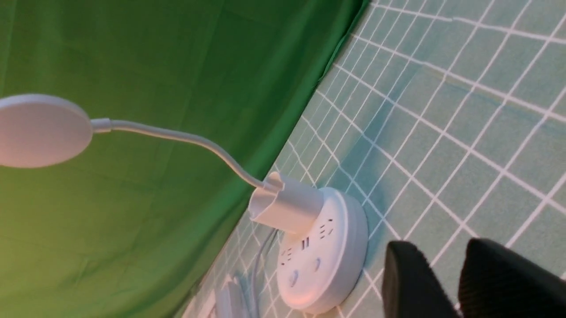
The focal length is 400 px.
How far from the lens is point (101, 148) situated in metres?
0.641

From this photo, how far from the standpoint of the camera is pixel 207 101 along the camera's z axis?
2.071 feet

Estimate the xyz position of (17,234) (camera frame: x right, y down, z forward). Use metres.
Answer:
(-0.466, 0.116, 0.687)

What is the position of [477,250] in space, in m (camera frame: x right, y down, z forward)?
(0.047, 0.021, 0.101)

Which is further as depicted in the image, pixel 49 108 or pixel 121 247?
pixel 121 247

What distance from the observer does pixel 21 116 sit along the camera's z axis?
0.304 m

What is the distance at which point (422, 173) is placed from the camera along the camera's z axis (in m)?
0.360

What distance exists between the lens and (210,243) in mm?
732

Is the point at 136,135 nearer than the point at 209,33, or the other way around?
the point at 209,33

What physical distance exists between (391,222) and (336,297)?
8.9 centimetres

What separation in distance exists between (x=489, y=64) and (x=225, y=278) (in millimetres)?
514

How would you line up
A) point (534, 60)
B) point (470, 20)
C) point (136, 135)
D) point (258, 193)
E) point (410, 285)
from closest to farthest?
point (410, 285) < point (534, 60) < point (470, 20) < point (258, 193) < point (136, 135)

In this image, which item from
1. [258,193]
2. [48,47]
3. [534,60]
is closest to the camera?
[534,60]

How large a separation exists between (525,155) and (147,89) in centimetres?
51.6

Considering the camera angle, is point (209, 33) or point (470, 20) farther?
point (209, 33)

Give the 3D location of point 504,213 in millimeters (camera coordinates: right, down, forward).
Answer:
(146, 32, 276)

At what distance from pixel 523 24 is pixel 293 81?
36.2 cm

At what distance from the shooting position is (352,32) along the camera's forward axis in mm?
596

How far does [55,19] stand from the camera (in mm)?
547

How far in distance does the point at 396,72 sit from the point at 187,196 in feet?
1.370

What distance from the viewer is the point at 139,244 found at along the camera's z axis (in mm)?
732

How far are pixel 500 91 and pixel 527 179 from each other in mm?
83

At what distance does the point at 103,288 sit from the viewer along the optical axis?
30.06 inches
